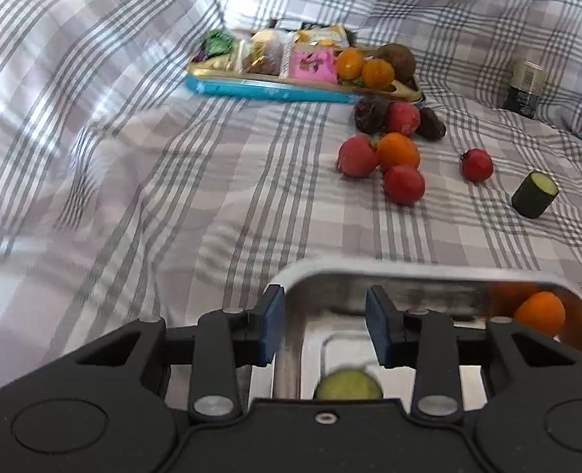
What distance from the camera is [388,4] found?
49.3 cm

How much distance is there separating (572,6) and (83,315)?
27.58 inches

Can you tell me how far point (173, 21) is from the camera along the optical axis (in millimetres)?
458

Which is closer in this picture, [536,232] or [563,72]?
[536,232]

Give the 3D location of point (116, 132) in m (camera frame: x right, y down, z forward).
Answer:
(-0.168, -0.095, 0.325)

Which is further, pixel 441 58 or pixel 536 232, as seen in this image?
pixel 441 58

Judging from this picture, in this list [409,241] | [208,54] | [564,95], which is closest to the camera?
[409,241]

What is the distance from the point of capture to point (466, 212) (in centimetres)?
31.5

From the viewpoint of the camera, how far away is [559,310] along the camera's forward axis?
22.2 cm

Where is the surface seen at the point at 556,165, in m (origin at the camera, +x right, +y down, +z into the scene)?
(0.350, -0.088, 0.405)

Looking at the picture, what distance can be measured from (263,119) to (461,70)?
382 millimetres

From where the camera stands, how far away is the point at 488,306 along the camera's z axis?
25.0 centimetres

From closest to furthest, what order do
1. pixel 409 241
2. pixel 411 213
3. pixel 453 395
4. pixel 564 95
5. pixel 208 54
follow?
pixel 453 395 < pixel 409 241 < pixel 411 213 < pixel 208 54 < pixel 564 95

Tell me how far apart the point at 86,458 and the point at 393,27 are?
0.66 metres

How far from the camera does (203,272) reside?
0.777 feet

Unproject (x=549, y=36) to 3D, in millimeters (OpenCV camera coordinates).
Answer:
(412, -317, 442)

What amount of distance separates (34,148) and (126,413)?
13.93 inches

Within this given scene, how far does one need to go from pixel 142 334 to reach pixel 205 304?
0.466ft

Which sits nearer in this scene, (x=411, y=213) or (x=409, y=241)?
(x=409, y=241)

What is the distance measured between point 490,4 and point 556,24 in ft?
0.39

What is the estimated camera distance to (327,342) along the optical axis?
23.3cm

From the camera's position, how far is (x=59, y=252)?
0.14m

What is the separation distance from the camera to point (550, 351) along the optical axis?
0.233 ft
